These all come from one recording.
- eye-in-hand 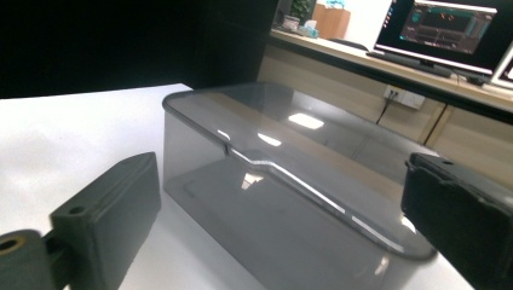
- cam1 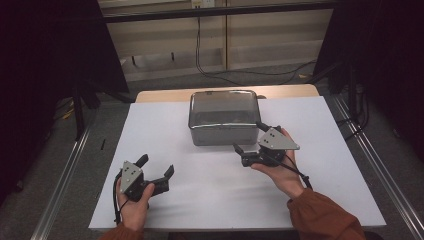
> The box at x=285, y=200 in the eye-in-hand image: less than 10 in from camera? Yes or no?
yes
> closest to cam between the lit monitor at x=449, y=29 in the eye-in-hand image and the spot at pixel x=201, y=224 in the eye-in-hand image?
the spot at pixel x=201, y=224 in the eye-in-hand image
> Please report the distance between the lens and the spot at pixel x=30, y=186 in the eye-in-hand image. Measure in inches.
about 9.8 in
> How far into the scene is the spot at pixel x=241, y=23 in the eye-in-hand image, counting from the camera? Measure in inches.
about 52.8 in
